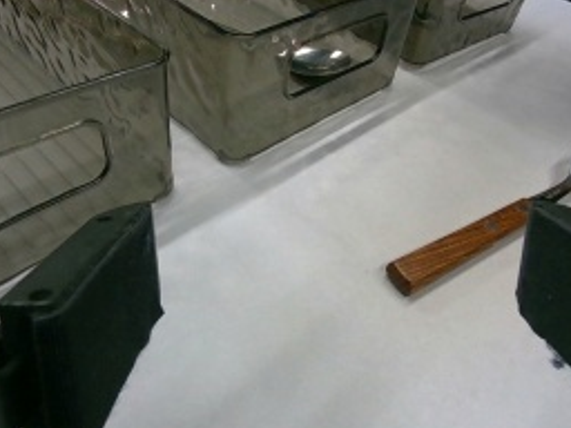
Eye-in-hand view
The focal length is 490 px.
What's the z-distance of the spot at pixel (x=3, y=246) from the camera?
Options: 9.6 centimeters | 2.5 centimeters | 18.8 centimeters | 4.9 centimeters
18.8 centimeters
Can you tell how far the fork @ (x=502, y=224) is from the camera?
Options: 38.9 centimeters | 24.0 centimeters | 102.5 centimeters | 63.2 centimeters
24.0 centimeters
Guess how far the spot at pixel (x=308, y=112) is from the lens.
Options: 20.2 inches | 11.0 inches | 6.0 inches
11.0 inches
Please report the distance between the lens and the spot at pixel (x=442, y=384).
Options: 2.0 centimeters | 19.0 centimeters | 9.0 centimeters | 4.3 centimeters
19.0 centimeters
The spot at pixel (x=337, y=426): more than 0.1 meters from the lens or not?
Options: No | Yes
Yes
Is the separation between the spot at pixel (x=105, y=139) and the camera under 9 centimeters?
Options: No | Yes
No
